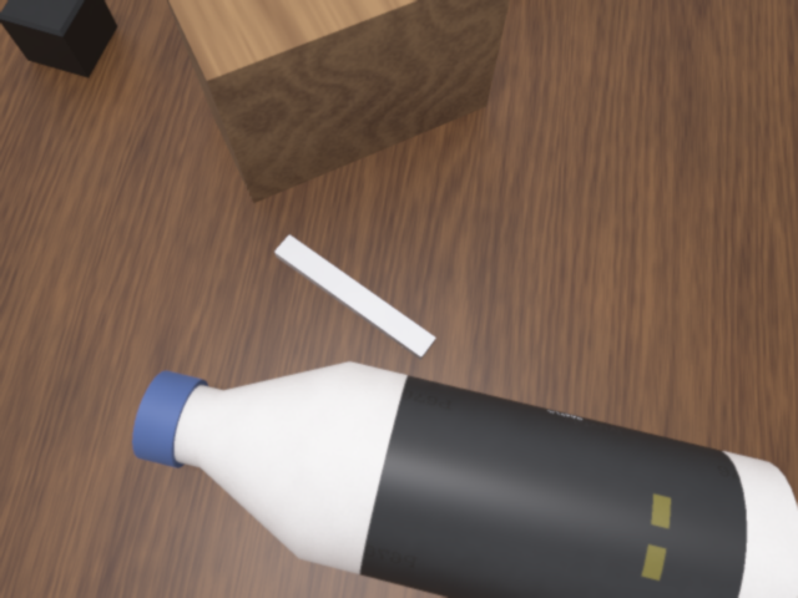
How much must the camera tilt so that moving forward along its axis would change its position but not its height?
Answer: 70 deg
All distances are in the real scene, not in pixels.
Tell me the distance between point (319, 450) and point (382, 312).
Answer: 87 mm
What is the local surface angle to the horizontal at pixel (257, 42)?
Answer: 0 deg
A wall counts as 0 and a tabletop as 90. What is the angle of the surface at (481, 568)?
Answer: 46 deg
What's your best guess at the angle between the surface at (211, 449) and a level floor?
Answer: 39 deg
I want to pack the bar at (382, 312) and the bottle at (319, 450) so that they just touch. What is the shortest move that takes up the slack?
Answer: 23 mm
